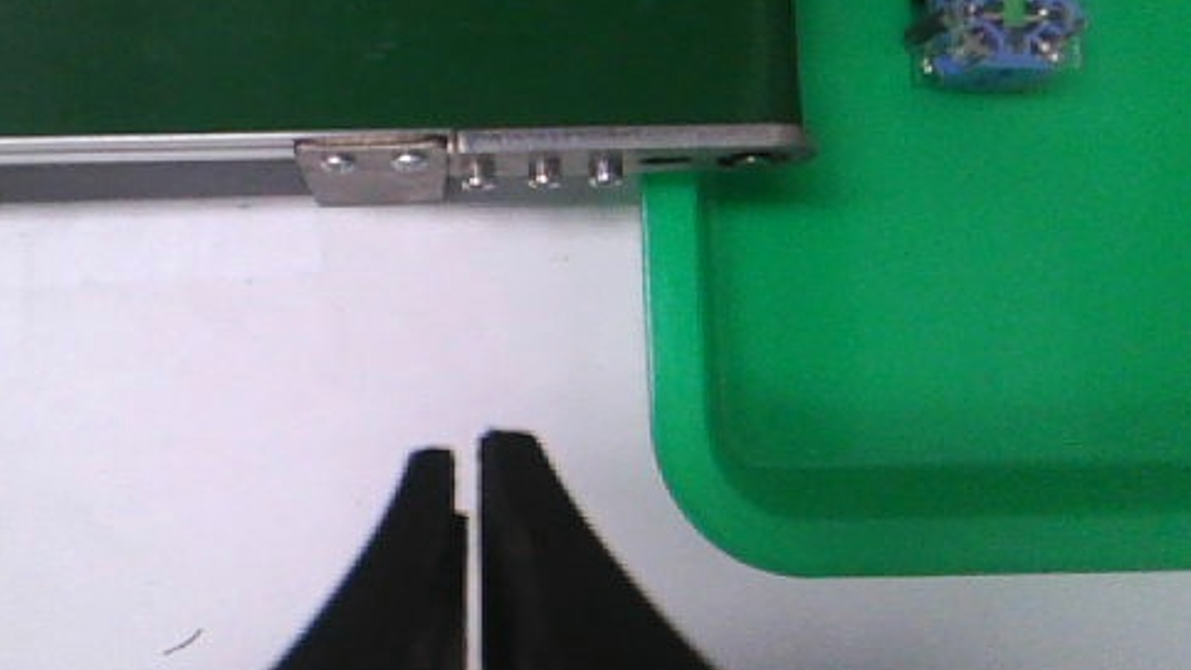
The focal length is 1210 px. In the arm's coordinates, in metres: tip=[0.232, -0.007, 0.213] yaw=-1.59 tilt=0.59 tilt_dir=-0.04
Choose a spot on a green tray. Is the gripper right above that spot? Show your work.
Green tray: pixel (955, 344)
Spot straight below the gripper: (477, 512)
Gap right in the image ≈ 0.126 m
Gap up in the image ≈ 0.040 m
Image right, in the arm's axes = (cos(yaw), sin(yaw)) = (cos(-1.59), sin(-1.59)) = (-0.019, -1.000)
Image up, in the arm's axes = (-sin(yaw), cos(yaw)) = (1.000, -0.019)
Move = gap right * image right + gap up * image up = 0.126 * (-0.019, -1.000) + 0.040 * (1.000, -0.019) = (0.038, -0.127) m
Goal = tip + move = (0.232, -0.007) + (0.038, -0.127) = (0.270, -0.134) m
Length of the move = sqrt(0.038^2 + (-0.127)^2) = 0.133 m
Lined up (within 0.02 m)? 0.133 >= 0.02, so no
